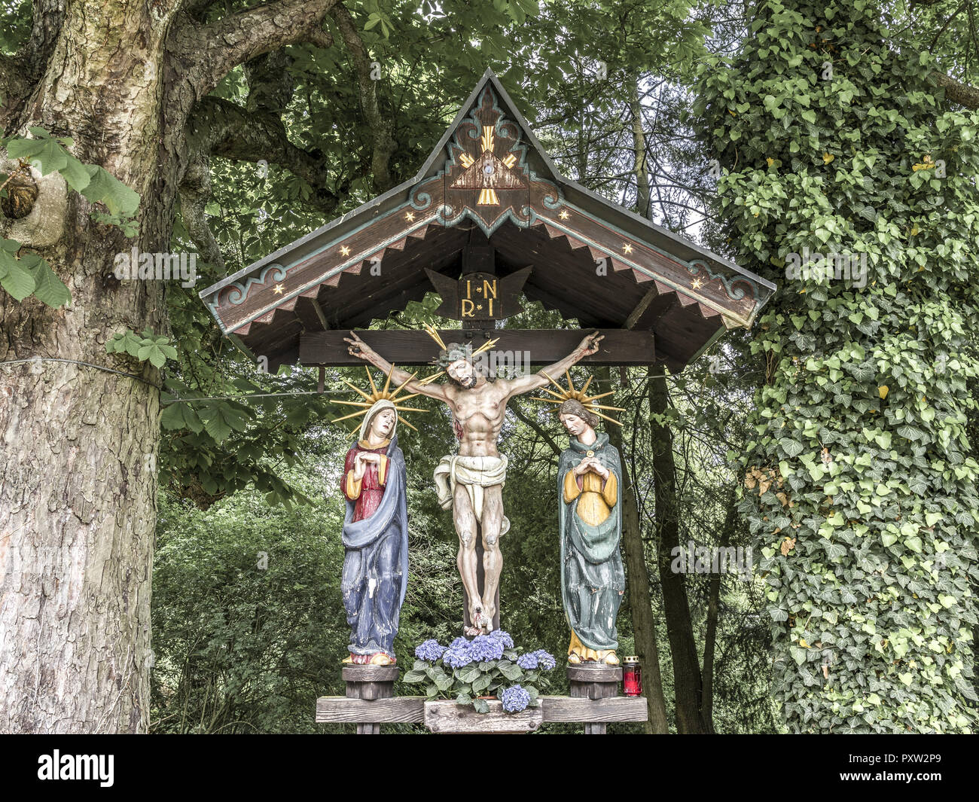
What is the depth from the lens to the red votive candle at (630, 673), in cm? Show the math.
Edge pixels: (631, 655), (632, 696)
Real size across the line of sight ≈ 25.3 cm
Size in the image = √((632 − 631)² + (696 − 655)²) = 41 px
Focal length ≈ 940 px
Distance from the camera = focal length × real size / size in the image = 940 × 25.3 / 41 = 580.0 cm
